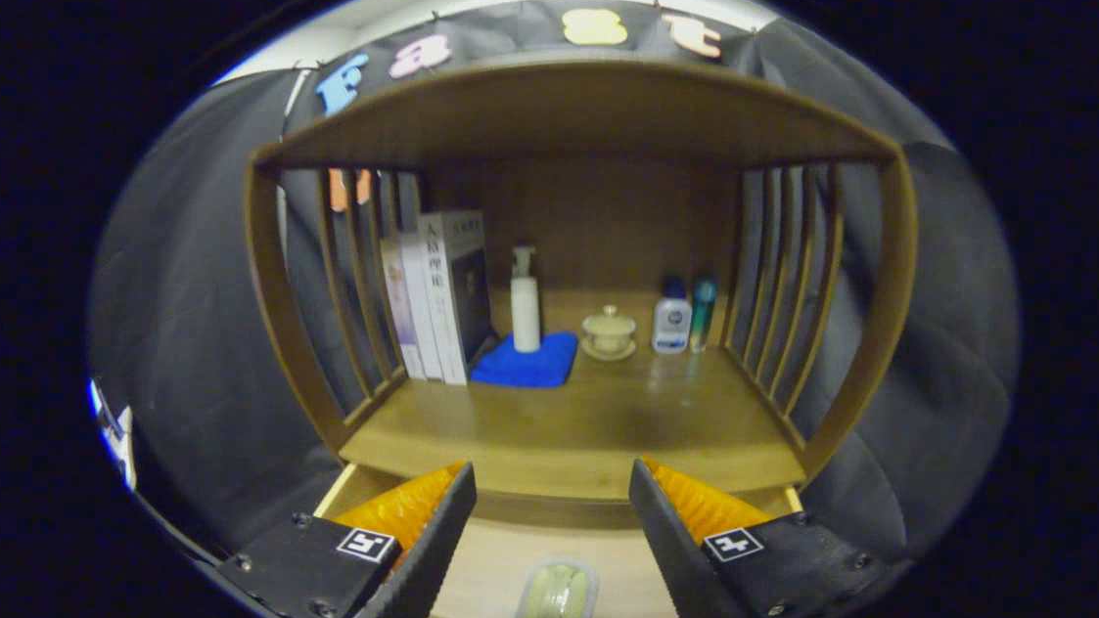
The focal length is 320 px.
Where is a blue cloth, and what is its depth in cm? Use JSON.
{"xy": [512, 369], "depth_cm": 45.0}
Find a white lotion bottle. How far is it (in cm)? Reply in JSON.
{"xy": [525, 300], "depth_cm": 49.0}
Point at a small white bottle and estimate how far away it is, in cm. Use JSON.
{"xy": [672, 310], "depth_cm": 47.2}
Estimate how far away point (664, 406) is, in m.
0.37
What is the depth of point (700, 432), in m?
0.32
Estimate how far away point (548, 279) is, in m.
0.51
